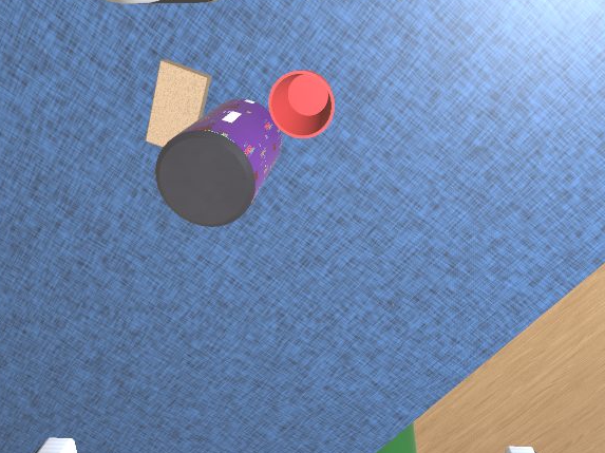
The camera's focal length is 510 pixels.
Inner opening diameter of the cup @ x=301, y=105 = 45 mm
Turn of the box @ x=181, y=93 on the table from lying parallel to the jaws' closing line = 71 degrees
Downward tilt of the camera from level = 66 degrees
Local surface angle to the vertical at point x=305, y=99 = 90 degrees
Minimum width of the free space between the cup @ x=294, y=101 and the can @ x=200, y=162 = 10 mm
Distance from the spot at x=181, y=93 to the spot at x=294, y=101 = 91 mm
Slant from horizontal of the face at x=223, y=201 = 0 degrees
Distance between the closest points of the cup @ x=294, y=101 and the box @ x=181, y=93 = 59 mm
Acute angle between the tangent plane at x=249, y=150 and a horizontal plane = 90 degrees
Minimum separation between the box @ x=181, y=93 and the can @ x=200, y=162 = 5 mm
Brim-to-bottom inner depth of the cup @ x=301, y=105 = 46 mm
